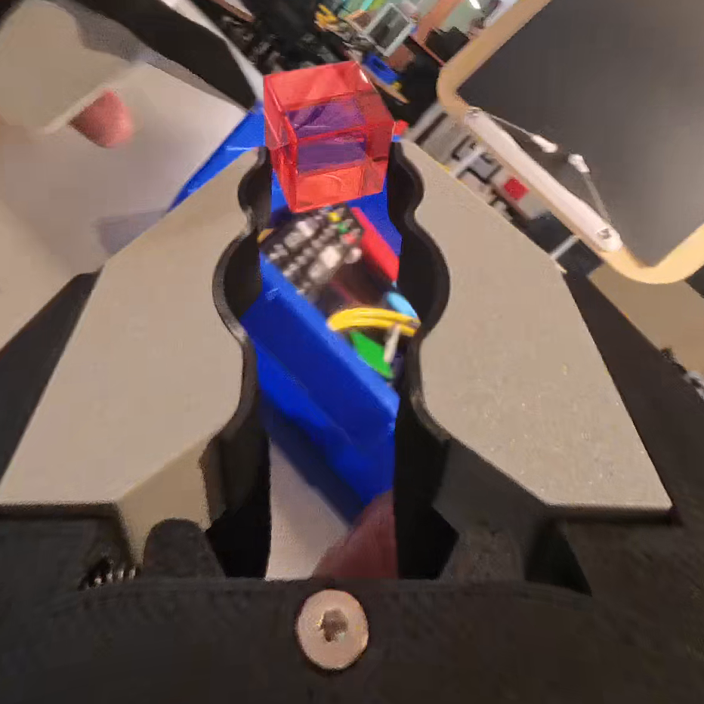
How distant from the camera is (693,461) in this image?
0.075 metres

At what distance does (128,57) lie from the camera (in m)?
0.171

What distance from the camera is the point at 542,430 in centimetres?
7.6

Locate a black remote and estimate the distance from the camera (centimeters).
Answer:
(315, 251), 36.4 centimeters

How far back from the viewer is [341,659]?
59 millimetres

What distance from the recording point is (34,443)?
72 millimetres

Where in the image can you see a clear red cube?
(327, 146)

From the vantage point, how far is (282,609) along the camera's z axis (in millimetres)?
58

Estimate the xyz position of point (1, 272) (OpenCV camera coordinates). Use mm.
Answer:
(-135, -33, 229)

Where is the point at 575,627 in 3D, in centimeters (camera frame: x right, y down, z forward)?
(1.9, 2.1, 5.8)

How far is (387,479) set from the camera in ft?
0.922

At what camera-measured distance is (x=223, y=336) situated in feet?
0.278
